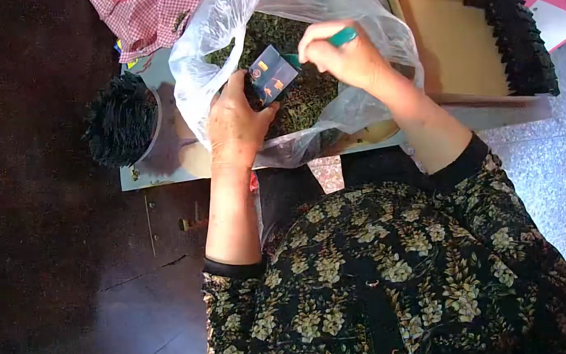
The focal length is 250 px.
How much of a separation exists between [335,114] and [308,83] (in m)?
0.065

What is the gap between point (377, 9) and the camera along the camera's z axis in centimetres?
29.6

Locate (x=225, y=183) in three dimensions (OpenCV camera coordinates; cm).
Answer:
(-6.7, 0.8, 29.5)

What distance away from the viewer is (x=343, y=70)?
0.234 metres

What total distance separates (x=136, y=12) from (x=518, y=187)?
1.648 m

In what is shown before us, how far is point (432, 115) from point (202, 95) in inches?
11.37

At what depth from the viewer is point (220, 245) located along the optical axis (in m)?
0.308

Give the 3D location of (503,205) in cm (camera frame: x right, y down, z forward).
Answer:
(22.8, 3.4, 18.8)

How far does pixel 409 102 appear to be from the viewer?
0.811 ft

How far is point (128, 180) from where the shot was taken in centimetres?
52.9

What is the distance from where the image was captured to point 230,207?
0.299 m

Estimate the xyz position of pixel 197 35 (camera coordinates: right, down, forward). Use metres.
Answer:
(-0.099, -0.158, 0.243)

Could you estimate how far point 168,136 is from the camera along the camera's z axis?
1.676 ft

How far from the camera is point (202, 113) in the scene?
12.74 inches

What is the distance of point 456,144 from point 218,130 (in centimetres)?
28.6

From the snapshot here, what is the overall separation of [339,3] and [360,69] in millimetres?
185

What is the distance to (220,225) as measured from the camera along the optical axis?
305 millimetres
